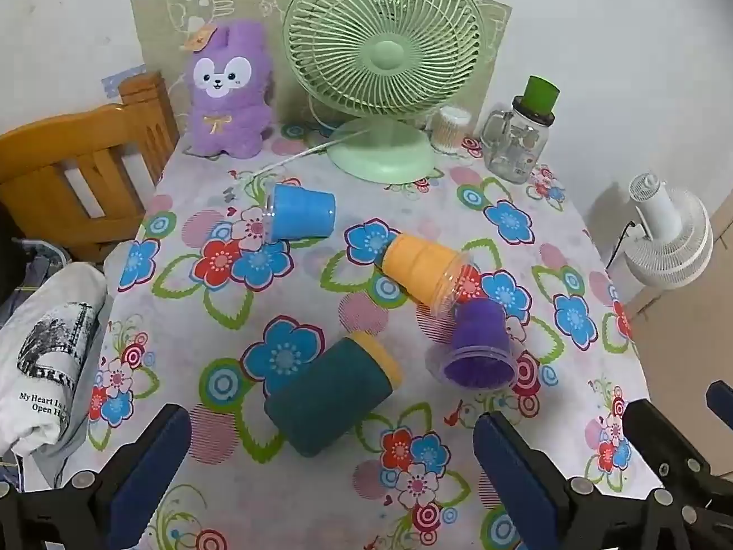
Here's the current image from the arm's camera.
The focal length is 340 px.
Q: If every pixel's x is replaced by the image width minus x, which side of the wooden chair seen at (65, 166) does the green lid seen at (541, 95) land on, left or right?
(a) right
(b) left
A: (b) left
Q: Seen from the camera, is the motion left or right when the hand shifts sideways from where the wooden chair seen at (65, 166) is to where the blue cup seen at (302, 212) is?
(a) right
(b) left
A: (a) right
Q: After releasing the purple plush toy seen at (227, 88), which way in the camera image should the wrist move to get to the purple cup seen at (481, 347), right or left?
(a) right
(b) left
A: (a) right
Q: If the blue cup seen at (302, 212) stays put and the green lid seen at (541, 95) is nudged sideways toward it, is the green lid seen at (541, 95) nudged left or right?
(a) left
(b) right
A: (a) left
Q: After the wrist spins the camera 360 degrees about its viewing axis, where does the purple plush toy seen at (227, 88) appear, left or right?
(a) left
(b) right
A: (a) left
